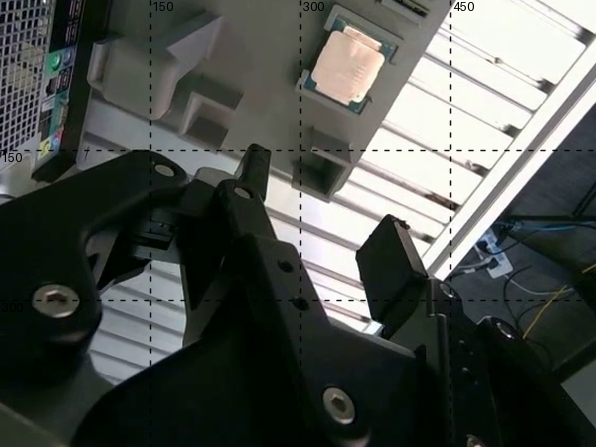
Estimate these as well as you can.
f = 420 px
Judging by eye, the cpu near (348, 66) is 29.7 cm from the camera.
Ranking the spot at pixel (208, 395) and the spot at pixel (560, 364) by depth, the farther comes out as the spot at pixel (560, 364).
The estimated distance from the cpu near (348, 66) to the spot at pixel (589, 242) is 140.3 cm.
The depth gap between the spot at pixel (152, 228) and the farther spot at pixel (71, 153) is 24.5 cm.
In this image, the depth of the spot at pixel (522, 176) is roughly 35.9 cm.
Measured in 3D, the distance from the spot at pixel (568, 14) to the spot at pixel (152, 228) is 33.4 cm.
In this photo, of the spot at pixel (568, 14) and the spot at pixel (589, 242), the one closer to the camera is the spot at pixel (568, 14).
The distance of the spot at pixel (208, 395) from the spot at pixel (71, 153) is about 34.2 cm.
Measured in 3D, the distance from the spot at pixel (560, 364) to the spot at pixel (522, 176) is 171.1 cm.
